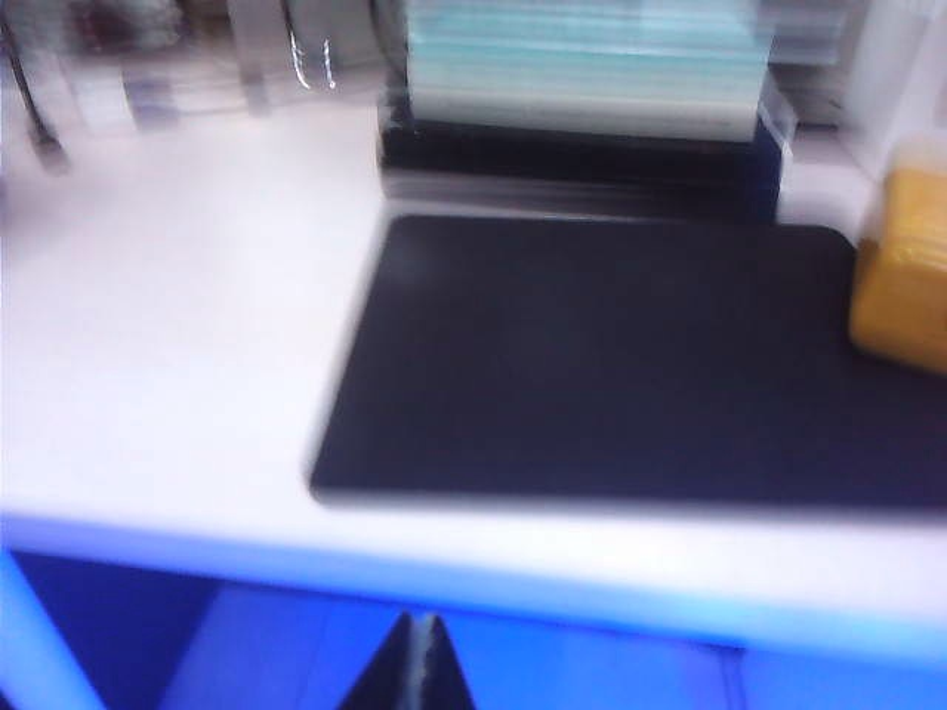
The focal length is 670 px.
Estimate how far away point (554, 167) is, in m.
0.495
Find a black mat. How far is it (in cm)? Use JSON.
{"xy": [592, 361], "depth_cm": 34.6}
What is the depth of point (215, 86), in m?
0.719
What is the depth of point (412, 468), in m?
0.284
